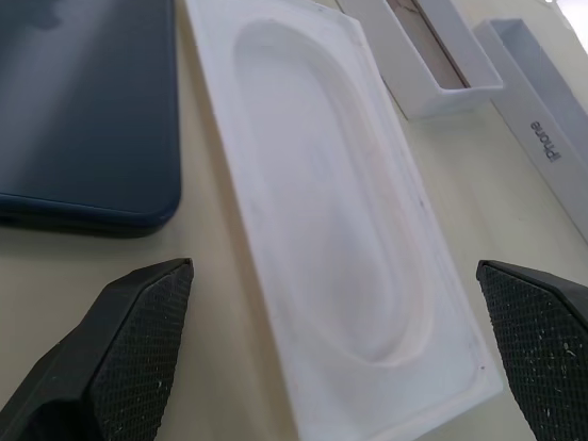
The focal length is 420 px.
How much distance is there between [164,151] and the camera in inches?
4.04

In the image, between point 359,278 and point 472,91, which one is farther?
point 472,91

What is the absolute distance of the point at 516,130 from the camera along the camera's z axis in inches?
12.03

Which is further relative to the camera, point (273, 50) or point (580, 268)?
point (580, 268)

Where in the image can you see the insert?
(330, 213)

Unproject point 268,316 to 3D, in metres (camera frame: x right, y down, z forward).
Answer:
(-0.006, 0.025, 0.107)

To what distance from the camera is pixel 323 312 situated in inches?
4.71

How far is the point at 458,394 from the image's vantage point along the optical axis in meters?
0.133

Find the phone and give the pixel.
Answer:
[53, 96]

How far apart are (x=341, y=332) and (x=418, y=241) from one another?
5.9 cm

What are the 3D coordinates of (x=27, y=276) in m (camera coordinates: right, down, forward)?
(-0.055, 0.012, 0.085)

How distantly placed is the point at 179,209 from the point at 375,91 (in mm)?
113

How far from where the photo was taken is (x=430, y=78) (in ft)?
0.660

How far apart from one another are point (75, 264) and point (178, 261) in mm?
22

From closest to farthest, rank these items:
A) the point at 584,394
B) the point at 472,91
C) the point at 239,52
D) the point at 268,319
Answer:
the point at 584,394 → the point at 268,319 → the point at 239,52 → the point at 472,91

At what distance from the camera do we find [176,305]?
0.286ft

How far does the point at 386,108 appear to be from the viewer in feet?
0.605

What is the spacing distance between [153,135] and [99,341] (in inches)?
2.25

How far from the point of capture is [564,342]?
6.8 cm
